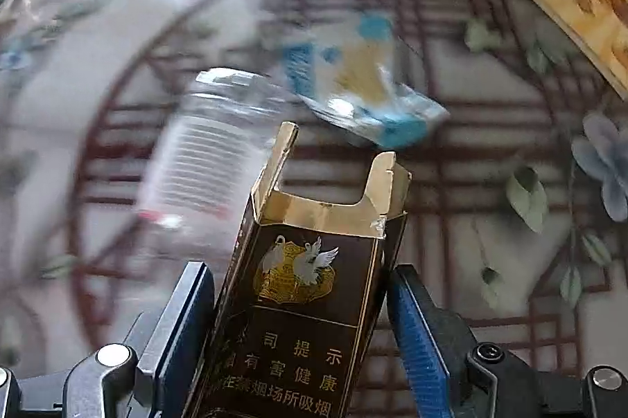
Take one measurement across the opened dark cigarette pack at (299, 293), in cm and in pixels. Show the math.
Physical size ~ 4.2 cm
Opposite edges: (226, 271), (377, 317)
Size in the image = sqrt((377 - 226)**2 + (317 - 271)**2) = 158 px
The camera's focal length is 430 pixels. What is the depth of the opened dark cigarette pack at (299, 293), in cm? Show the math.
Depth = focal length * physical size / size in the image = 430 * 4.2 / 158 = 11.4 cm
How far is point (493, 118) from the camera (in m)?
0.26
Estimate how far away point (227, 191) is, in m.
0.20
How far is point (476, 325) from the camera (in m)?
0.20
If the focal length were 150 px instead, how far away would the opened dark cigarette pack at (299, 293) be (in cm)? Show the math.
Depth = focal length * physical size / size in the image = 150 * 4.2 / 158 = 4.0 cm
